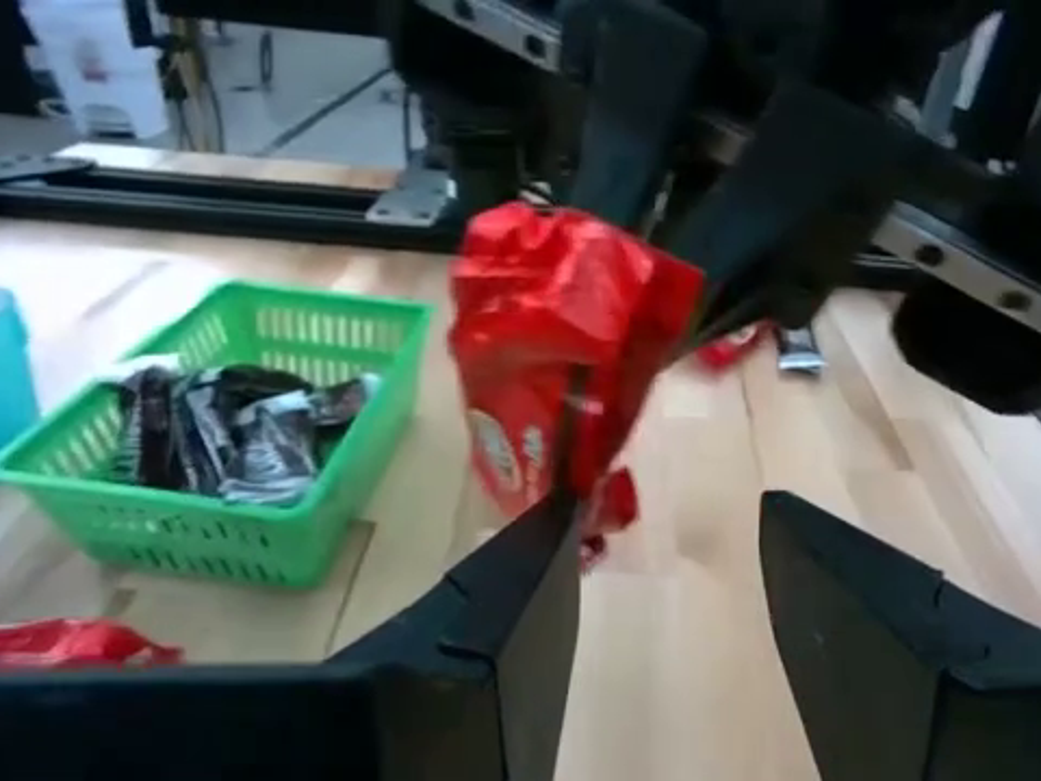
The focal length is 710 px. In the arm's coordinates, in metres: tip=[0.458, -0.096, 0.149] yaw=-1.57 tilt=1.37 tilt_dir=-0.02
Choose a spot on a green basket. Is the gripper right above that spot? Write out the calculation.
Green basket: at (213, 445)
Going straight down, the gripper lands: below the image
Gap right in the image ≈ -0.154 m
Gap up in the image ≈ 0.136 m
Image right, in the arm's axes = (cos(yaw), sin(yaw)) = (cos(-1.57), sin(-1.57)) = (0.001, -1.000)
Image up, in the arm's axes = (-sin(yaw), cos(yaw)) = (1.000, 0.001)
Move = gap right × image right + gap up × image up = -0.154 × (0.001, -1.000) + 0.136 × (1.000, 0.001) = (0.136, 0.154) m
New position = tip + move = (0.458, -0.096) + (0.136, 0.154) = (0.594, 0.058) m
Distance to move = √(0.136² + 0.154²) = 0.205 m
Lined up (within 0.02 m)? 0.205 ≥ 0.02, so no
